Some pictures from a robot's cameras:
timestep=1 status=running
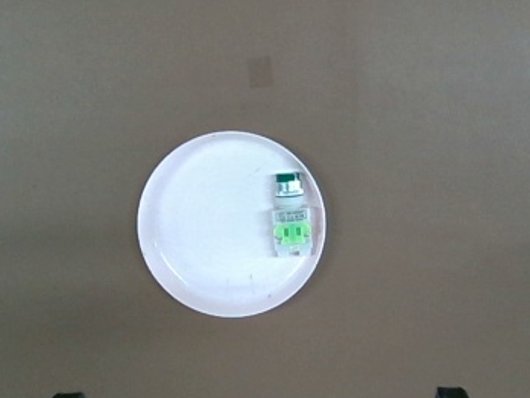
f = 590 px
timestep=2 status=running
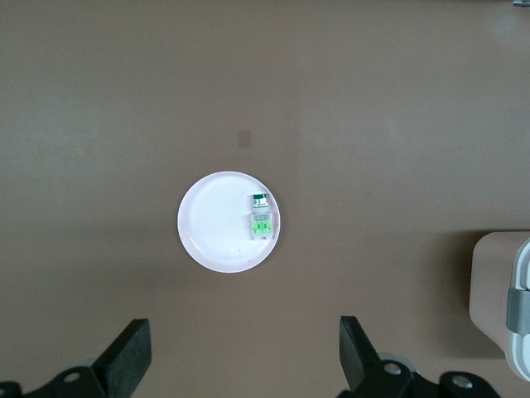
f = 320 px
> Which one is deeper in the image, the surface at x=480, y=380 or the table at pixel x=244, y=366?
The table at pixel x=244, y=366
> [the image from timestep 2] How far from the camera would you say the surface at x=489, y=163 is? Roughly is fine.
Approx. 0.60 m
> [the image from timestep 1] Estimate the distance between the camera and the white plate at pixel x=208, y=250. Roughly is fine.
Approx. 0.60 m
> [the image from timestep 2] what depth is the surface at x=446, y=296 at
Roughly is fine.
Approx. 0.62 m
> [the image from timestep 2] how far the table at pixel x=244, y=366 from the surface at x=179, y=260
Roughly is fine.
Approx. 0.24 m
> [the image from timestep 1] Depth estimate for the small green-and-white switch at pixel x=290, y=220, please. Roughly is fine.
Approx. 0.57 m
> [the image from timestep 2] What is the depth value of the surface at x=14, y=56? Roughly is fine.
Approx. 0.56 m
